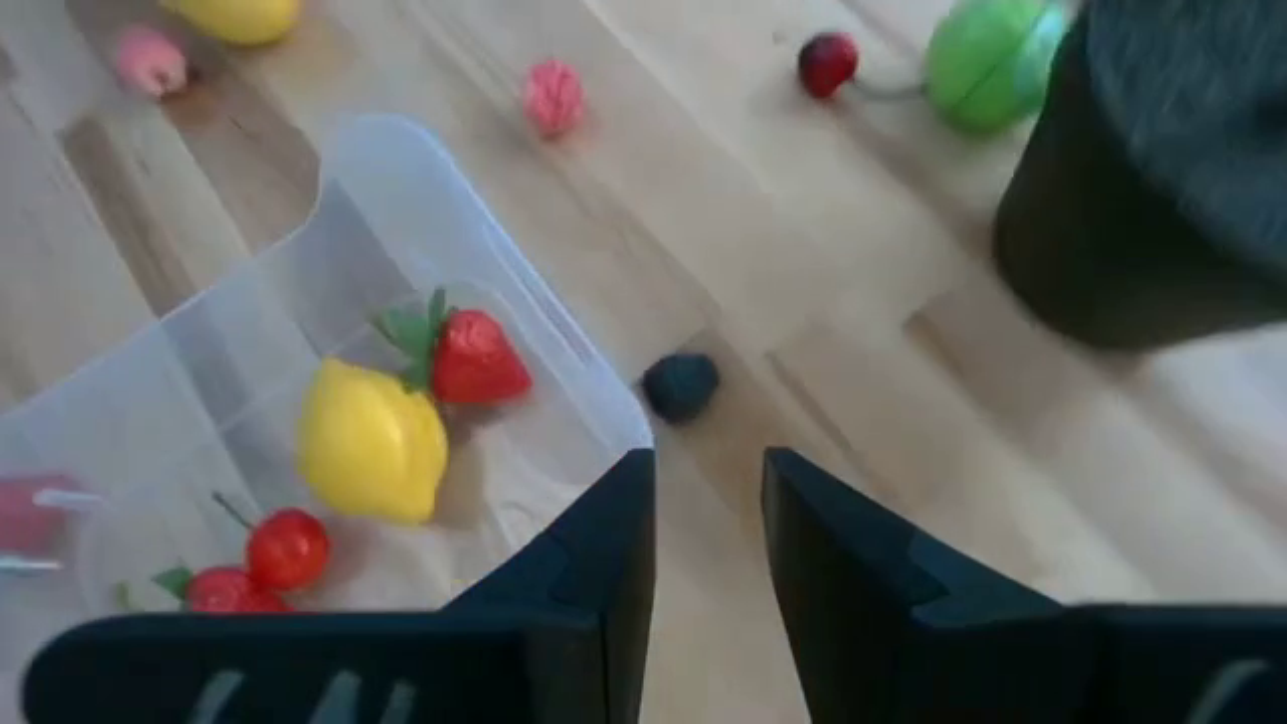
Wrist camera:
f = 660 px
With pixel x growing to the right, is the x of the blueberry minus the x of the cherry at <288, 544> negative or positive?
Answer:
positive
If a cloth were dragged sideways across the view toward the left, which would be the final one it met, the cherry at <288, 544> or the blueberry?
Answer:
the cherry
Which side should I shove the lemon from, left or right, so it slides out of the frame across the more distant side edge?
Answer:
left
